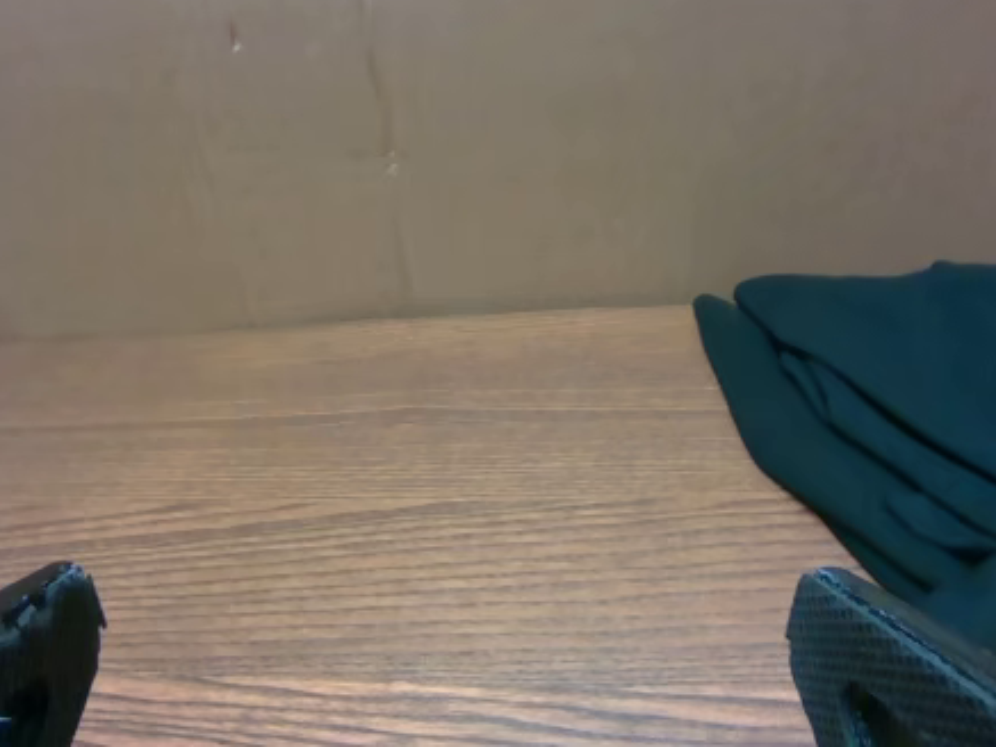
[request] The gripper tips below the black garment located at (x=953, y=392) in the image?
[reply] Yes.
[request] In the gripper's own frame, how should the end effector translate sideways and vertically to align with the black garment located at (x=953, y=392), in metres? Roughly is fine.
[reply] The gripper should go 0.29 m to the right and 0.13 m down.
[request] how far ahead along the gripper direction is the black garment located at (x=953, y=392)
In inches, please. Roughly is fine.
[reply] Looks like 12 in.
